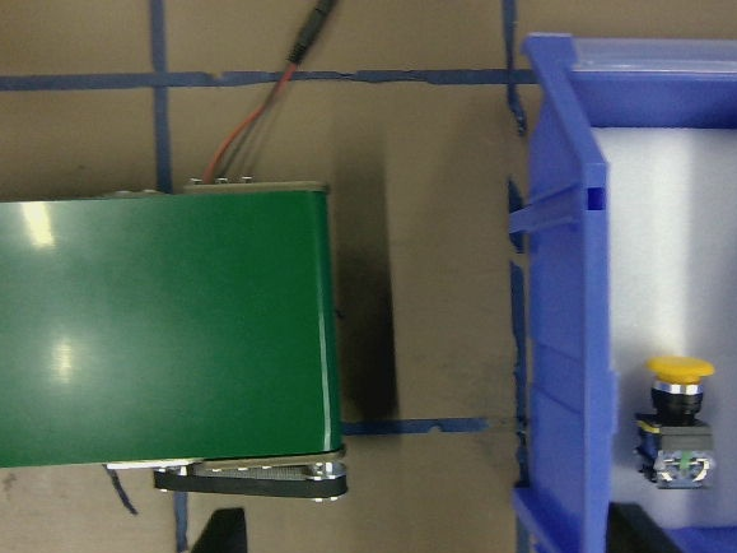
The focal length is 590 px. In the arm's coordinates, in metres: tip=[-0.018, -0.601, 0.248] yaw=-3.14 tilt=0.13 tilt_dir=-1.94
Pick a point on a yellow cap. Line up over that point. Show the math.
Yellow cap: pixel (675, 370)
Where the gripper would land: (384, 396)
Error right in the picture ≈ 0.173 m
Error up in the picture ≈ 0.019 m
Picture right, in the arm's axes = (cos(yaw), sin(yaw)) = (cos(-3.14), sin(-3.14)) = (-1.000, -0.002)
Picture up, in the arm's axes = (-sin(yaw), cos(yaw)) = (0.002, -1.000)
Move = error right · picture right + error up · picture up = 0.173 · (-1.000, -0.002) + 0.019 · (0.002, -1.000) = (-0.173, -0.019) m
New position = tip + move = (-0.018, -0.601) + (-0.173, -0.019) = (-0.191, -0.620) m
Length of the move = √((-0.173)² + (-0.019)²) = 0.174 m
Lined up to begin with (within 0.02 m)? 0.174 ≥ 0.02, so no
